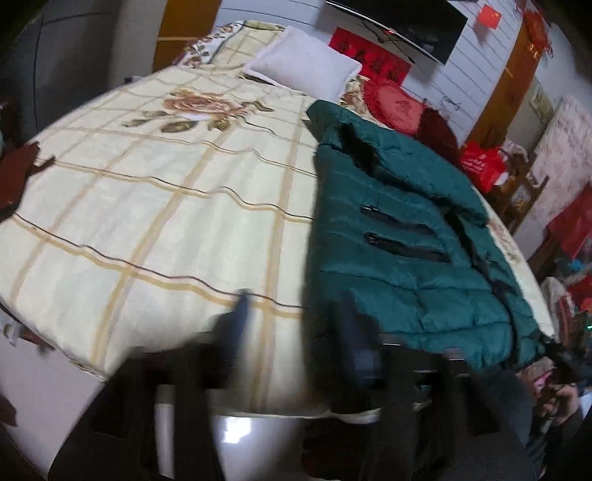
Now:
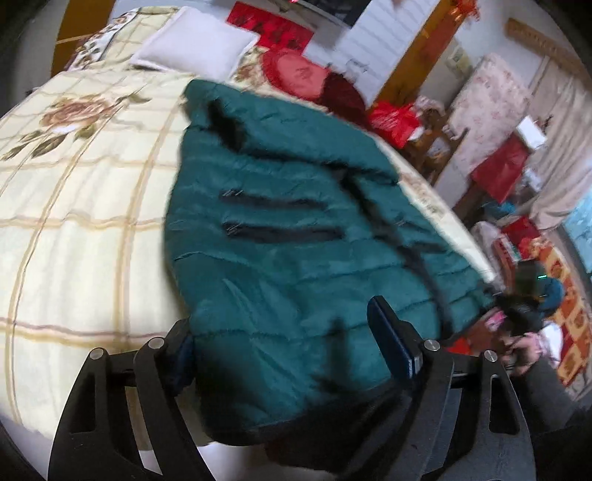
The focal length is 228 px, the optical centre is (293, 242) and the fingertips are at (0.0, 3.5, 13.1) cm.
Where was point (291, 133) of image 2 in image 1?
[410, 166]
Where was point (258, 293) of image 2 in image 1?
[392, 292]
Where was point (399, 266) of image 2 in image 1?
[490, 292]
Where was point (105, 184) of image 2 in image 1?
[254, 173]
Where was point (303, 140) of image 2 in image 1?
[420, 174]
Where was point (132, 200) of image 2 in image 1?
[280, 193]
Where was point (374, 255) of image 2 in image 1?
[473, 280]
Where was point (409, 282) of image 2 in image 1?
[497, 305]
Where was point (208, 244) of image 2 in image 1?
[356, 246]
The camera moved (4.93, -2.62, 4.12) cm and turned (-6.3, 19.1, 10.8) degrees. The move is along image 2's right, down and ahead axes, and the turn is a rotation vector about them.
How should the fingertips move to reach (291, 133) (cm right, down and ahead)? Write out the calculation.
Same point in image 1: (410, 166)
Lens distortion: too large to triangulate
Estimated depth ≈ 27.9 cm
Right of the camera ≈ -0.3 cm
Down from the camera ≈ -14.4 cm
Offset = (right, down, depth) - fingertips = (-0.3, -14.4, 27.9) - (0.0, 3.5, 13.1) = (-0.3, -17.9, 14.8) cm
Between the fingers? no
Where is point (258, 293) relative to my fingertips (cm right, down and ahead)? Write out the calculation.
Same point in image 1: (392, 292)
Lens distortion: too large to triangulate
Estimated depth ≈ 13.6 cm
Right of the camera = (x - centre x) × depth / focal length = (258 - 293) × 13.6 / 228 = -2.1 cm
Down from the camera = (y - centre y) × depth / focal length = (293 - 242) × 13.6 / 228 = 3.0 cm
Offset = (right, down, depth) - fingertips = (-2.1, 3.0, 13.6) - (0.0, 3.5, 13.1) = (-2.1, -0.5, 0.5) cm
Between the fingers? maybe
